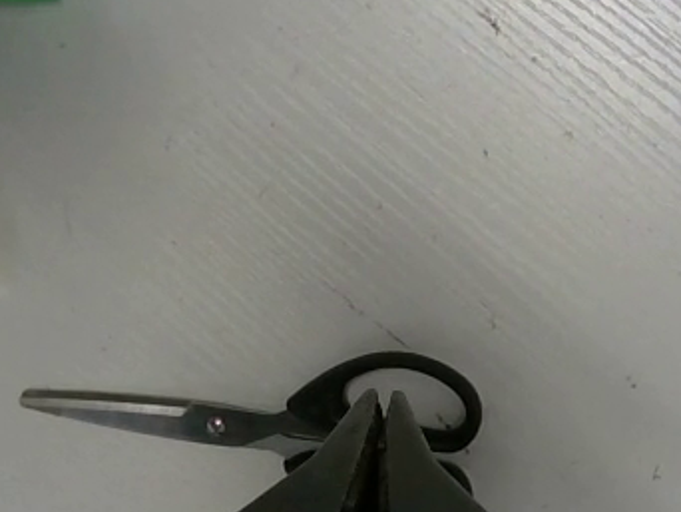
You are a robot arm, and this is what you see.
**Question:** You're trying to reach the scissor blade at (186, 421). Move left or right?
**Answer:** left

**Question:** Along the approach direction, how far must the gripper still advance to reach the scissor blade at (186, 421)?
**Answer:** 5.7 cm

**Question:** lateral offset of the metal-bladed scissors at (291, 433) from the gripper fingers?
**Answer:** left by 3.4 cm

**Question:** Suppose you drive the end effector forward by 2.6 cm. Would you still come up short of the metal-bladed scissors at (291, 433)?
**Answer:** yes

